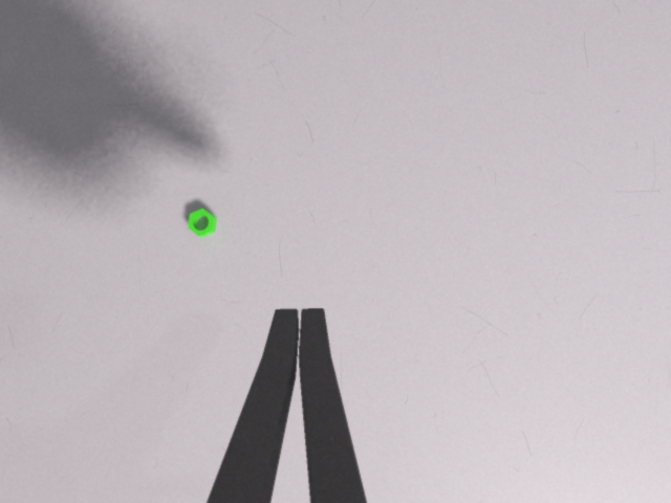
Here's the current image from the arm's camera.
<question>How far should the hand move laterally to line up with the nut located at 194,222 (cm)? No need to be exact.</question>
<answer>6 centimetres to the left.</answer>
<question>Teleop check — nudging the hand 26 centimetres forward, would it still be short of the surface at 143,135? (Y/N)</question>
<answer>N.</answer>
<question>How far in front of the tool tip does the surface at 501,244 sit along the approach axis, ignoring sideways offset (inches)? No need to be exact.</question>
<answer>~3 inches.</answer>
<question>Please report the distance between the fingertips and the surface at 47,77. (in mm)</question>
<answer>~221 millimetres.</answer>
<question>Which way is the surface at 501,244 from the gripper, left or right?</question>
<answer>Right.</answer>
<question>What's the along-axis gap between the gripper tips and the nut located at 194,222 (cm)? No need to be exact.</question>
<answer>~10 centimetres.</answer>
